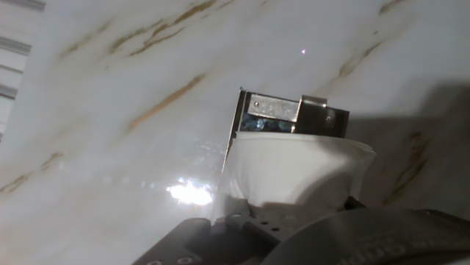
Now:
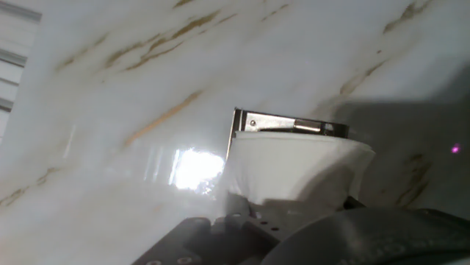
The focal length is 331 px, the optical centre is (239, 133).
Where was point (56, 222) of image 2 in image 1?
[60, 208]
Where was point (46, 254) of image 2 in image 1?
[50, 240]
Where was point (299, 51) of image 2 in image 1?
[298, 34]
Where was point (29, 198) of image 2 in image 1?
[33, 184]
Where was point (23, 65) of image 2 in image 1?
[27, 54]
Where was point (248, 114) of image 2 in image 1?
[252, 96]
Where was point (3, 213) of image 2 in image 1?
[6, 200]
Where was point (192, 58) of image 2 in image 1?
[194, 43]
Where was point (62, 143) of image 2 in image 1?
[66, 129]
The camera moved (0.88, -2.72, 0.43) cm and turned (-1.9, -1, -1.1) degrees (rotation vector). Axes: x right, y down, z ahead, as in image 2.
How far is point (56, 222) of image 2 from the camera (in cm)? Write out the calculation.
In image 1: (60, 208)
Lens distortion: small
Without the rotation = (60, 208) rotated by (1.9, 1, 1.1) degrees = (67, 193)
Disparity in y = 193 - 222 = -29 px
Pixels from centre = 193 - 133 = 60 px
Depth = (focal length * move down - pixels from centre * move ahead) / disparity = (331 * (-2.72) - 60 * 0.43) / (-29) = (-900.32 - 25.8) / (-29) = -926.12 / (-29) = 31.9 cm
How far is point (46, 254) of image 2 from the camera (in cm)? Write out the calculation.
In image 1: (50, 240)
Lens distortion: small
Without the rotation = (50, 240) rotated by (1.9, 1, 1.1) degrees = (58, 224)
Disparity in y = 224 - 254 = -30 px
Pixels from centre = 224 - 133 = 91 px
Depth = (focal length * move down - pixels from centre * move ahead) / disparity = (331 * (-2.72) - 91 * 0.43) / (-30) = (-900.32 - 39.13) / (-30) = -939.45 / (-30) = 31.3 cm
